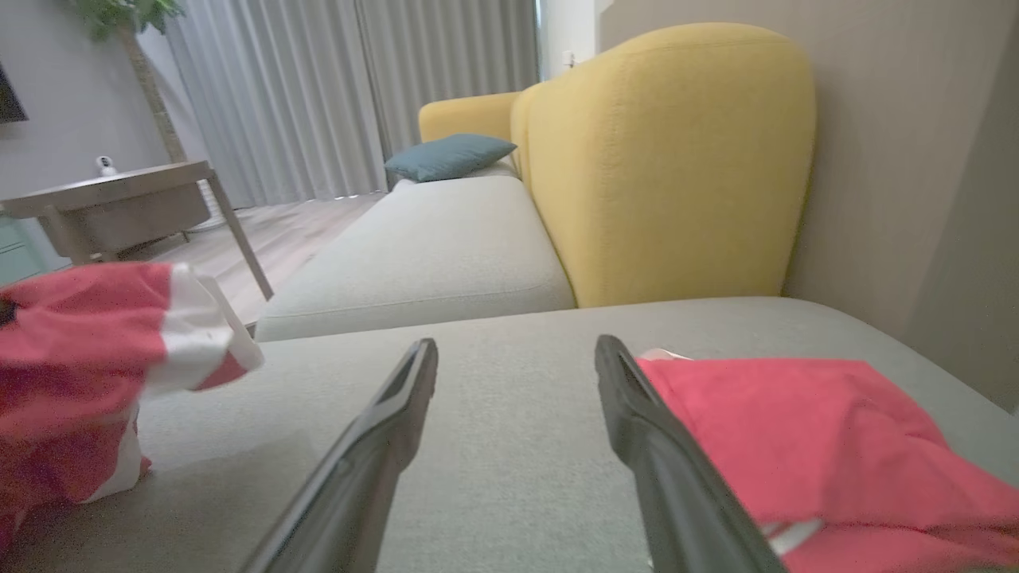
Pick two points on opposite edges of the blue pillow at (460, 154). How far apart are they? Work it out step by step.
Actual span ≈ 52.8 cm
Edge pixels: (394, 173), (507, 141)
Apparent span = √((507 − 394)² + (173 − 141)²) = 117 px
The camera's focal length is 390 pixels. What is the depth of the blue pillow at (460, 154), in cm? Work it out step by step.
Depth = focal length × actual span / apparent span = 390 × 52.8 / 117 = 176.0 cm
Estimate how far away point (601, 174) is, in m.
0.540
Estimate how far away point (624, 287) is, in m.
0.596
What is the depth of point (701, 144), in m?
0.492
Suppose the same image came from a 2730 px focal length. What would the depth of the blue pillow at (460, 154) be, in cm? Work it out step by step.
Depth = focal length × actual span / apparent span = 2730 × 52.8 / 117 = 1232.0 cm
